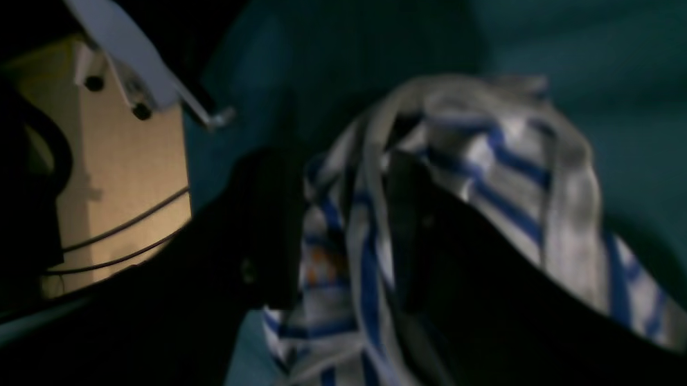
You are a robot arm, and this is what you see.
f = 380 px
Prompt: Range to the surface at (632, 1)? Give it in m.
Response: It's about 0.165 m away.

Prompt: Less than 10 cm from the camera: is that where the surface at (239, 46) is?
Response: nope

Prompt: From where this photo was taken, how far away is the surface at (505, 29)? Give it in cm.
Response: Approximately 18.9 cm.

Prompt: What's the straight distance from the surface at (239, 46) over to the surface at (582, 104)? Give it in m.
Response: 0.218 m or so.

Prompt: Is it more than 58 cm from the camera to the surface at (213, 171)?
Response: nope

